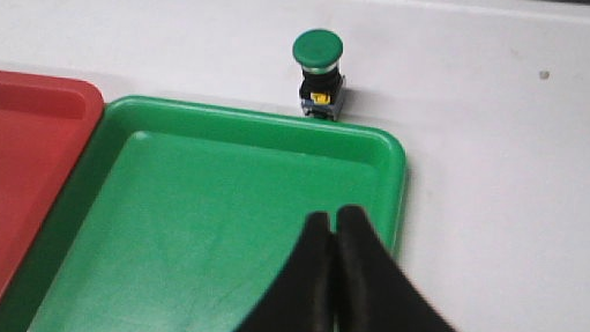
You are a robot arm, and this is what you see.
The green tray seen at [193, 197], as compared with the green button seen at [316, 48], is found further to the left in the image.
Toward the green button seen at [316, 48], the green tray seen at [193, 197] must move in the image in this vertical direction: up.
